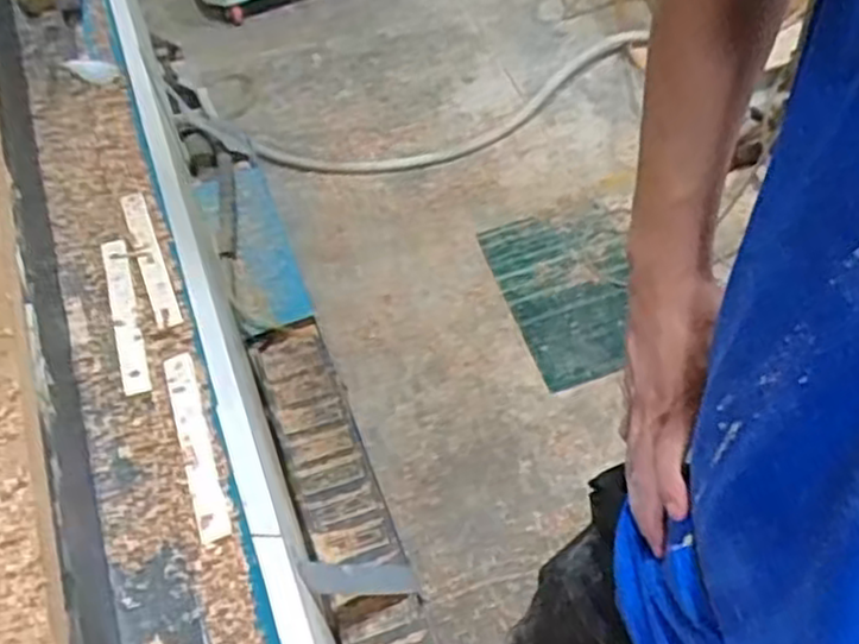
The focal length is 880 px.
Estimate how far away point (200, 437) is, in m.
0.771
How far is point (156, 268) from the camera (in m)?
0.894
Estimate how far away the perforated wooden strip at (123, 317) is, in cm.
86.2
